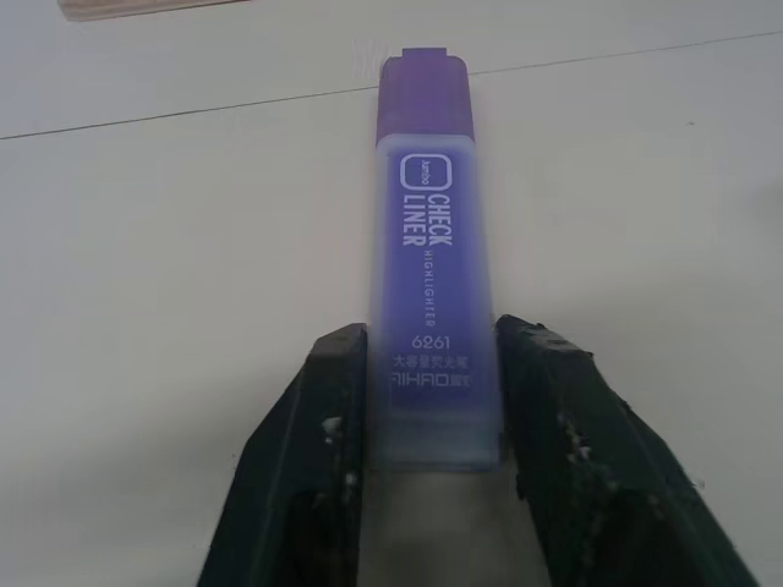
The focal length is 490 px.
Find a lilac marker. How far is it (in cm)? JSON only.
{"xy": [436, 398], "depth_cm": 9.2}
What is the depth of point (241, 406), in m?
0.10
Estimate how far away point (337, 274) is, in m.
0.12
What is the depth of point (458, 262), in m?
0.10
